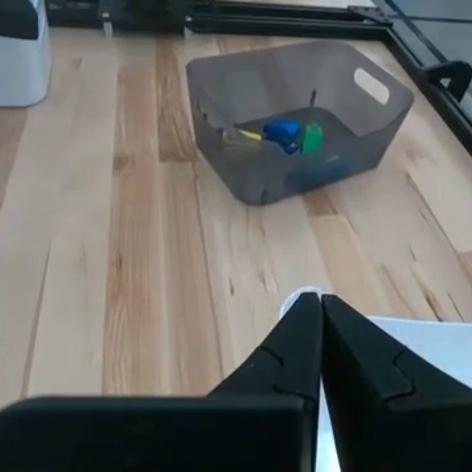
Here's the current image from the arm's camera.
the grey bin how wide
0.215 meters
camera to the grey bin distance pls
0.461 meters
